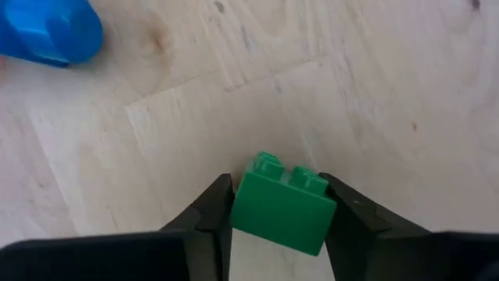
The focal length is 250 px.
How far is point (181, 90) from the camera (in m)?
0.110
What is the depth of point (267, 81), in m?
0.105
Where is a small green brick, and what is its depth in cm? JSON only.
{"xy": [281, 204], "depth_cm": 7.5}
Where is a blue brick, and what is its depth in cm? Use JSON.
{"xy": [47, 33], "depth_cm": 8.5}
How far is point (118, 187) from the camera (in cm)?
11.9
